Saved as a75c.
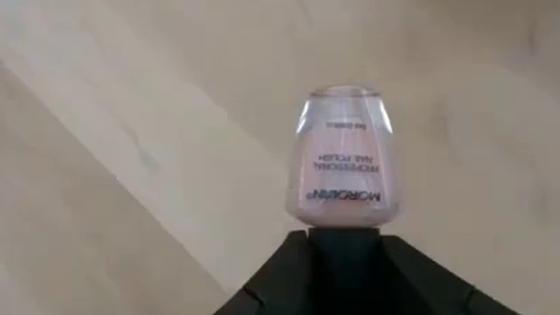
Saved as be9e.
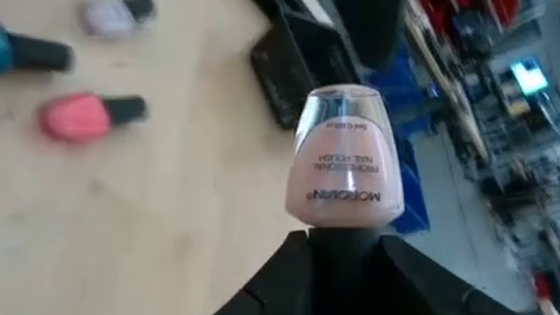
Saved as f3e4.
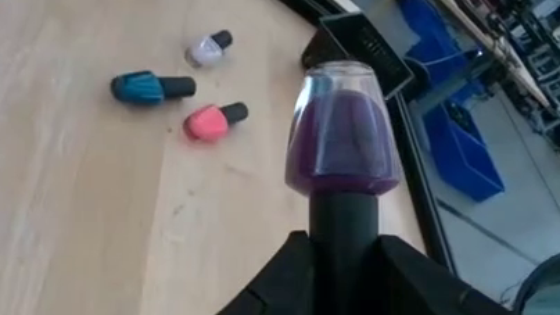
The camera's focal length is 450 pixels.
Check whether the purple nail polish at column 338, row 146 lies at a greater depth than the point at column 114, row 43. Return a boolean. false
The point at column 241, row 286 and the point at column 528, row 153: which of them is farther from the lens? the point at column 528, row 153
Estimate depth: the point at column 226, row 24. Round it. about 45 cm
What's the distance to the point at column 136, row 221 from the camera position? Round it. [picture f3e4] about 26 cm
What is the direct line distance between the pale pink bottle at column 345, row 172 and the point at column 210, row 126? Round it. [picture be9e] about 25 cm
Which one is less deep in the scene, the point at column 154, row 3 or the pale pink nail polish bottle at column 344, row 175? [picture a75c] the pale pink nail polish bottle at column 344, row 175
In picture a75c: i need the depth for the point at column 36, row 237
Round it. about 17 cm
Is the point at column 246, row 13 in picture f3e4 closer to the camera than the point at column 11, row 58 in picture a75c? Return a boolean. false
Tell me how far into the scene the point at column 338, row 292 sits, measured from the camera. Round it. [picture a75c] about 9 cm
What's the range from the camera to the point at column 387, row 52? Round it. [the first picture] about 19 cm
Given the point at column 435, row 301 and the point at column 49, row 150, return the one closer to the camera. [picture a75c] the point at column 435, row 301
